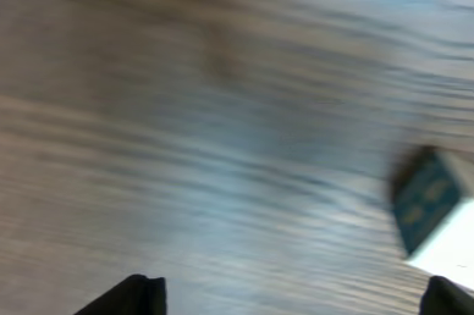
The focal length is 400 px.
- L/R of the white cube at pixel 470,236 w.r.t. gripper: right
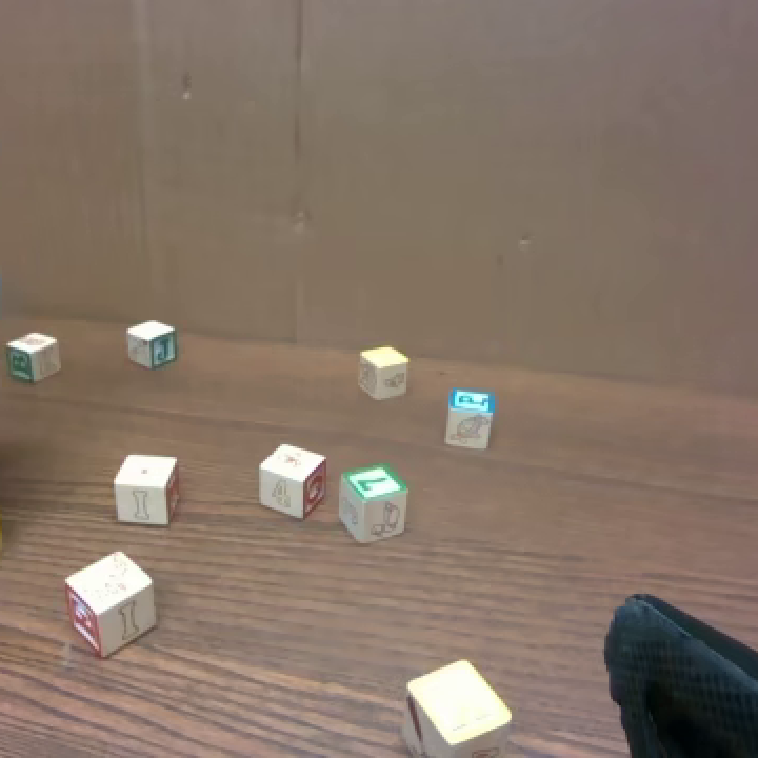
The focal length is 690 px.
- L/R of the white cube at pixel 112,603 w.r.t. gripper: left
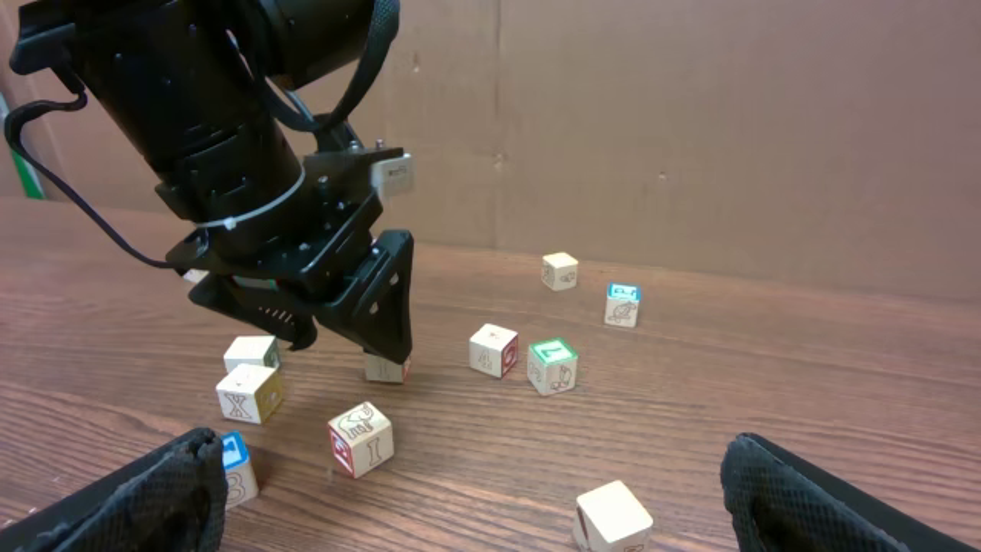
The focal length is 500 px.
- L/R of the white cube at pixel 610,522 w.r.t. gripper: right
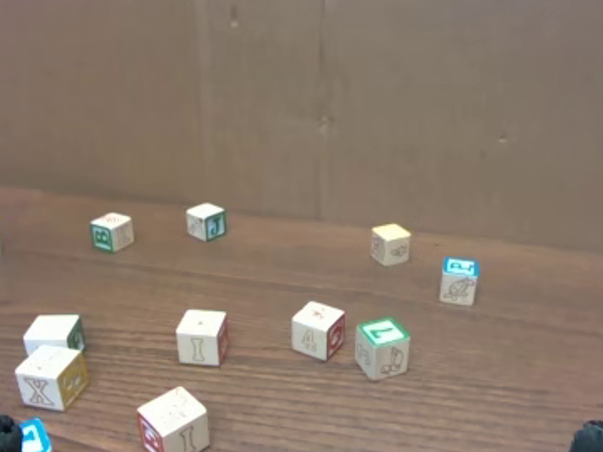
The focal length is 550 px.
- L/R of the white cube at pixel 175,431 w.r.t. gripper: left
